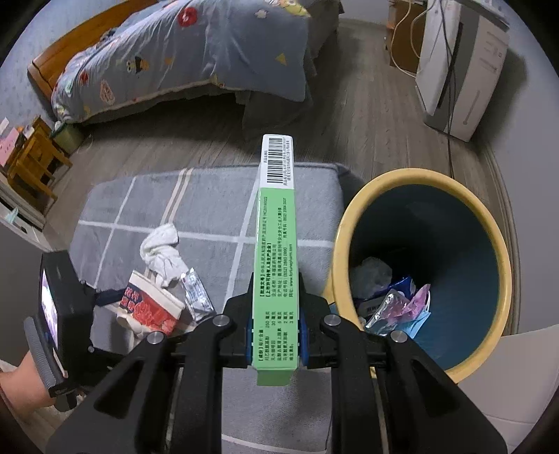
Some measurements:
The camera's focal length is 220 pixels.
Along the depth axis, the bed at (167, 70) lies beyond the yellow-rimmed bin at (349, 224) by 29.6 centimeters.
A straight line from the yellow-rimmed bin at (349, 224) to the green medicine box at (278, 244) would be 13.5 centimeters long.
The bed at (167, 70) lies at a distance from the point at (252, 344) of about 80.1 centimeters.
The green medicine box at (278, 244) has a depth from the camera of 9.4 centimeters.
Seen from the camera, the point at (332, 56) lies further off than the point at (187, 96) by about 35.4 centimeters.
